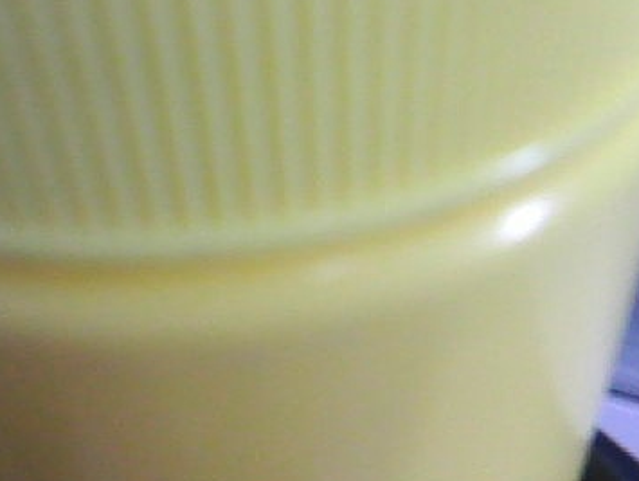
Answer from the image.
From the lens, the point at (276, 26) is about 4.9 cm away.
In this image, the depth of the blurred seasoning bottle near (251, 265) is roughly 5.5 cm.
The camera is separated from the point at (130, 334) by 5.5 cm.
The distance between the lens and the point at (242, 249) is 5.5 cm.
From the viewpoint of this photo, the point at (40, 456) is 6.0 cm away.
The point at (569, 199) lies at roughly 6.4 cm from the camera.
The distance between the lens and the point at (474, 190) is 5.9 cm.
